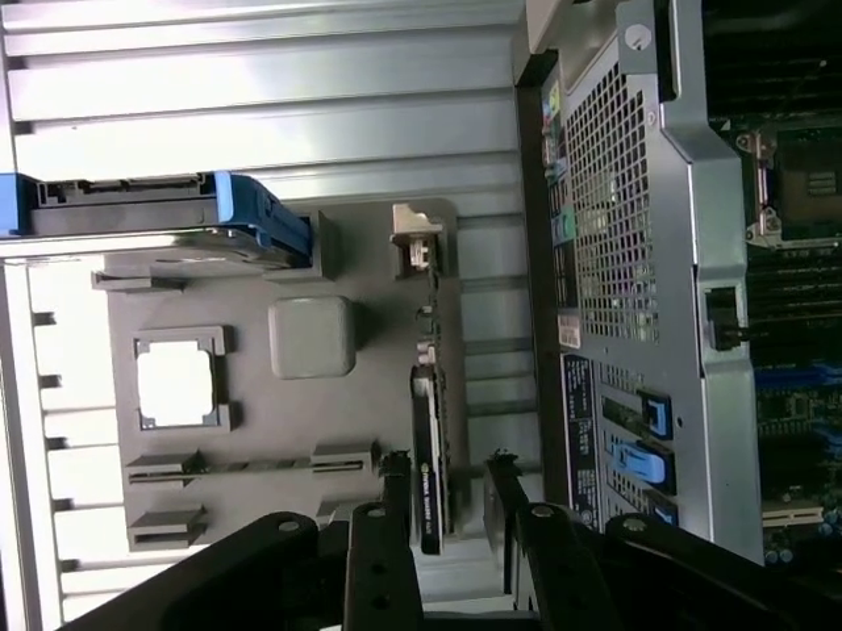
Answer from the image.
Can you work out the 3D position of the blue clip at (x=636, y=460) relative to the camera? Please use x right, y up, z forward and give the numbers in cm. (8.4, -5.4, 20.0)
